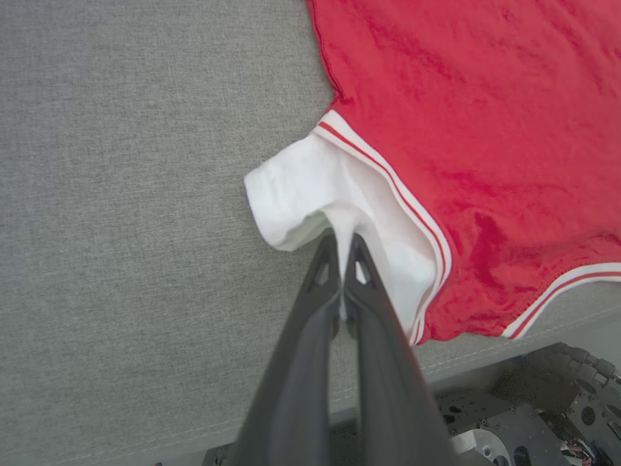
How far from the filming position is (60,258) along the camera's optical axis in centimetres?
16.2

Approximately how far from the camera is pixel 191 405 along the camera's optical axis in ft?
0.570

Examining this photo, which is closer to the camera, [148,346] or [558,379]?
[148,346]

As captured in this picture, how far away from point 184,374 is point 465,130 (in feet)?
0.730

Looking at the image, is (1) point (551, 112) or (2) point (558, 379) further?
(2) point (558, 379)

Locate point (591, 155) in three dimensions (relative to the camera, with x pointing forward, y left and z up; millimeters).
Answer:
(218, -210, 58)

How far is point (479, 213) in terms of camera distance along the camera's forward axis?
18.3cm

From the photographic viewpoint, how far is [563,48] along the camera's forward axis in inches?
8.88

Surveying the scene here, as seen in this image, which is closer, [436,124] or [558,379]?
[436,124]

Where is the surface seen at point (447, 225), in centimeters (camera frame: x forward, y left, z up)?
(18.1, -8.0, 0.4)

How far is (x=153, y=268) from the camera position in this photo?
0.169 m

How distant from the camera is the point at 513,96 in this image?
8.34 inches

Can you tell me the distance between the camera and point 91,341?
6.45 inches

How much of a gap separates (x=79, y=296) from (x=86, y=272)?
0.013 meters

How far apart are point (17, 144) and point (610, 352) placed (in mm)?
866

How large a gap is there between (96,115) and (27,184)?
4.8 centimetres

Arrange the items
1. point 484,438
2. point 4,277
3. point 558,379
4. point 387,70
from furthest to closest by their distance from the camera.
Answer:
point 558,379 > point 484,438 > point 387,70 > point 4,277

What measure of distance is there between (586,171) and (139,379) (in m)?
0.315

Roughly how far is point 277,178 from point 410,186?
0.078 meters

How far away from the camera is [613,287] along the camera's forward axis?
23.1cm

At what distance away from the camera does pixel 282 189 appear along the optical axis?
171 millimetres

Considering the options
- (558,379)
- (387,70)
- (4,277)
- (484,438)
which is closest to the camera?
(4,277)

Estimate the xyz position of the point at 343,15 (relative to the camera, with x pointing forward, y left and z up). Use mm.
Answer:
(195, -21, 138)
